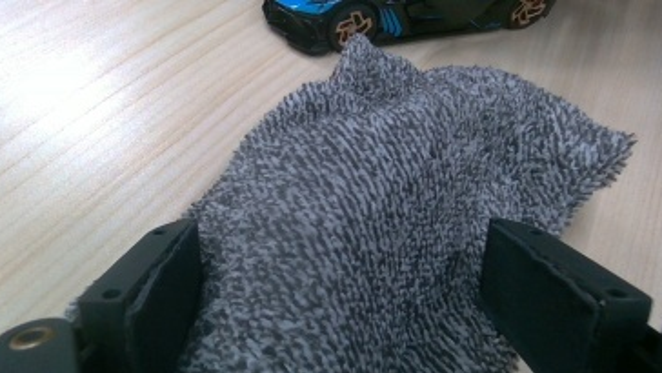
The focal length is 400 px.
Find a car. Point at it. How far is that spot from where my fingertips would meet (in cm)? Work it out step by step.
Where the fingertips would meet: pixel (337, 244), depth ≈ 11.4 cm
Car: pixel (315, 22), depth ≈ 17.2 cm
Ahead = object depth - fingertip depth = 17.2 - 11.4 = 5.8 cm
Right of the fingertips ≈ -0.5 cm
Down from the fingertips ≈ -9.3 cm
Total distance = √(ahead² + right² + down²) = √(5.8² + (-0.5)² + (-9.3)²) = 11.0 cm
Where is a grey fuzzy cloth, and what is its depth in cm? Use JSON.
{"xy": [399, 206], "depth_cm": 8.2}
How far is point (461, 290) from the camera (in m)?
0.089
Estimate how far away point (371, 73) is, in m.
0.123
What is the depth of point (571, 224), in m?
0.135
